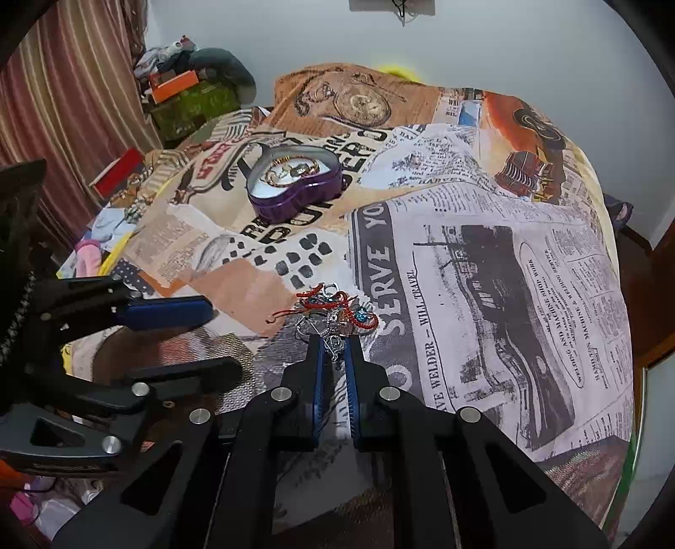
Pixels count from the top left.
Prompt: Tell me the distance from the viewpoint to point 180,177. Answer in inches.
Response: Its depth is about 13.6 inches.

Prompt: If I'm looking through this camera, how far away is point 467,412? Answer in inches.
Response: The depth is 2.5 inches.

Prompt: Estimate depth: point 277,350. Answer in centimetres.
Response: 13.2 centimetres from the camera.

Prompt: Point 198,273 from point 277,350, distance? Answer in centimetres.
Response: It comes to 13.4 centimetres.

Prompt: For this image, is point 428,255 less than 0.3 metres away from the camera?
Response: Yes.

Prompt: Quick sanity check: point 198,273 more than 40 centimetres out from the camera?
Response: No.

